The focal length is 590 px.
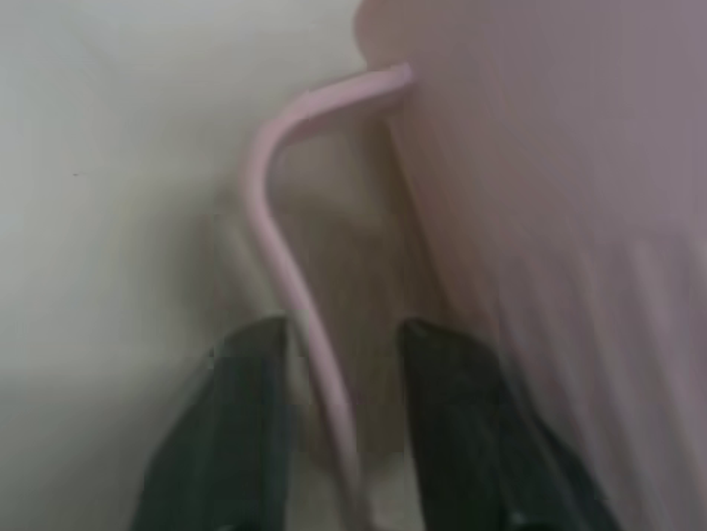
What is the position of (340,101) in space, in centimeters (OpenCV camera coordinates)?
(-0.2, -2.2, 8.1)

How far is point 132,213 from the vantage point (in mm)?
98

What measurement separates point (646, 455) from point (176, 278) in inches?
2.89

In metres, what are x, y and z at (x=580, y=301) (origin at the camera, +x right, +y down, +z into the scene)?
(0.026, 0.004, 0.069)

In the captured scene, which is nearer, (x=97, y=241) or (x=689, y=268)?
(x=689, y=268)

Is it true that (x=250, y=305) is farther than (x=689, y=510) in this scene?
Yes

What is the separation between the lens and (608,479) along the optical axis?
68 mm

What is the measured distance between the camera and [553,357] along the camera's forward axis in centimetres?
7.2

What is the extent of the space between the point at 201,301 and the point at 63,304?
2.2 cm

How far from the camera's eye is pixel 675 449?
0.06m

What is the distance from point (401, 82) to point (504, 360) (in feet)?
0.13

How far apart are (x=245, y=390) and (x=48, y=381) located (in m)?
0.04

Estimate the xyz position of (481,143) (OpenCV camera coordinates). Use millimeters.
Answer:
(16, -15, 75)

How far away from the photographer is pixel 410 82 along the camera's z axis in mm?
81

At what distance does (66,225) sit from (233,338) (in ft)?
0.12

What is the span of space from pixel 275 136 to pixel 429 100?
0.02 metres

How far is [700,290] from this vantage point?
0.06 meters

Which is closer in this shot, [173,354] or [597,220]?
[597,220]

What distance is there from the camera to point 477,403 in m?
0.07

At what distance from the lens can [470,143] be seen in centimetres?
7.6

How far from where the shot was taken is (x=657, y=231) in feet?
0.21
